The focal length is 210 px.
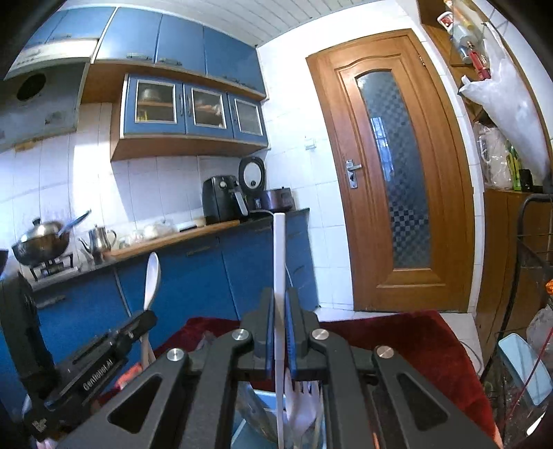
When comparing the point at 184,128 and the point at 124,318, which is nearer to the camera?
the point at 124,318

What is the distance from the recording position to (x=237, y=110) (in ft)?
4.180

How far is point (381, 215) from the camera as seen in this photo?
1179 millimetres

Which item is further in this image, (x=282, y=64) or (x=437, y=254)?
(x=282, y=64)

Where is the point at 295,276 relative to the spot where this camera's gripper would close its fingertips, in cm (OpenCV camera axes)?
(11.9, 20.3, 123.4)

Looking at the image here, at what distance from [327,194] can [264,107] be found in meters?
0.880

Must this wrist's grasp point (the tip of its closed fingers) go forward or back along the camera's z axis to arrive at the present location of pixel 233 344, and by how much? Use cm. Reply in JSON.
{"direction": "back", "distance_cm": 5.5}

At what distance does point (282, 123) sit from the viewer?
1.430m

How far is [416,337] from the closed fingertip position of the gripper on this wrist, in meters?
0.296

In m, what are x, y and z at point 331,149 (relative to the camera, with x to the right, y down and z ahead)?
(0.355, -0.584, 1.256)

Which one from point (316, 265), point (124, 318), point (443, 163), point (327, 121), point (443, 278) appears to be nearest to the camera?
point (124, 318)

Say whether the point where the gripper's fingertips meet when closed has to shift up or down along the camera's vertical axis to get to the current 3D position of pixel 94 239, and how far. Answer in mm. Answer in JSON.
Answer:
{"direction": "up", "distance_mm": 38}

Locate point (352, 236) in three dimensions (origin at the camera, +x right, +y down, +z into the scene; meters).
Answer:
(0.486, -0.021, 1.319)

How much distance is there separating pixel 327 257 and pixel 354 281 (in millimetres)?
265

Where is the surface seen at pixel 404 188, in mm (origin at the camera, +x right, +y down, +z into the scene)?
(753, -305, 1062)

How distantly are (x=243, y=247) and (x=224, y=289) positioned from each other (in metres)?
0.225

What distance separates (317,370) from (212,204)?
119.4cm

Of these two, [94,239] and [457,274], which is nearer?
[94,239]

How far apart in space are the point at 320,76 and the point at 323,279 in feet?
4.913

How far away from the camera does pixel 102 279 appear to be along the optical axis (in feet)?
1.646

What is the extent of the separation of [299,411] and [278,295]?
0.316 feet

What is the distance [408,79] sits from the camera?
32.36 inches

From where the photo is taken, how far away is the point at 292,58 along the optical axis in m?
1.210

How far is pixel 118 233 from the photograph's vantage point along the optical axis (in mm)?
930

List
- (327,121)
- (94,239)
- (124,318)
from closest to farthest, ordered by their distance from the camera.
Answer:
1. (124,318)
2. (94,239)
3. (327,121)

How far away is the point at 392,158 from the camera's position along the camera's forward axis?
1057 mm

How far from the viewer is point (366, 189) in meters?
1.192
